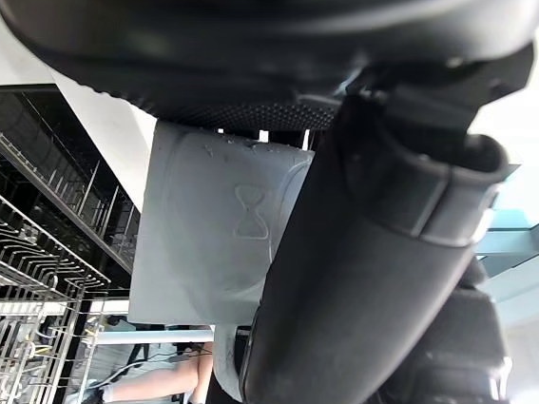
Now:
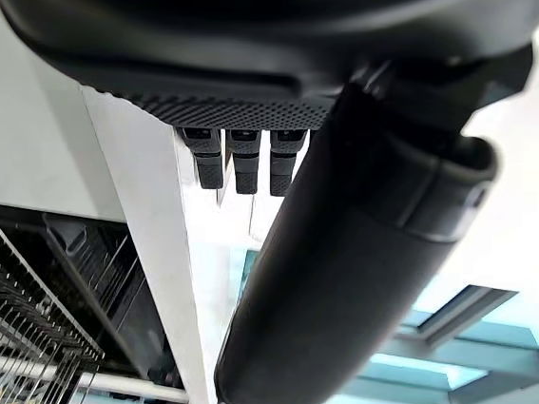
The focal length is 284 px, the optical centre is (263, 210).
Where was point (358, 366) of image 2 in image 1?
moved
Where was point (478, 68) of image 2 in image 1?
on the gripper
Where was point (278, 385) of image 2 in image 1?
on the gripper
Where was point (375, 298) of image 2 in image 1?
on the gripper
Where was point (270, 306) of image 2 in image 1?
on the gripper
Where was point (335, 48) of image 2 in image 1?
on the gripper
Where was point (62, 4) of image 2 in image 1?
on the gripper
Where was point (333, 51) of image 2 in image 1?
on the gripper
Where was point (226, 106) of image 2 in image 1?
on the gripper
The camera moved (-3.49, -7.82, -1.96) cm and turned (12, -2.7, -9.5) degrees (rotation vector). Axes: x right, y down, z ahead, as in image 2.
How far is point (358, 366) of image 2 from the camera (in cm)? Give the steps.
In image 1: it moved, so can't triangulate
Depth ~ 6.3 cm
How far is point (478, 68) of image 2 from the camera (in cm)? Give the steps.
In image 1: it moves with the camera, so can't triangulate
Depth ~ 4.1 cm
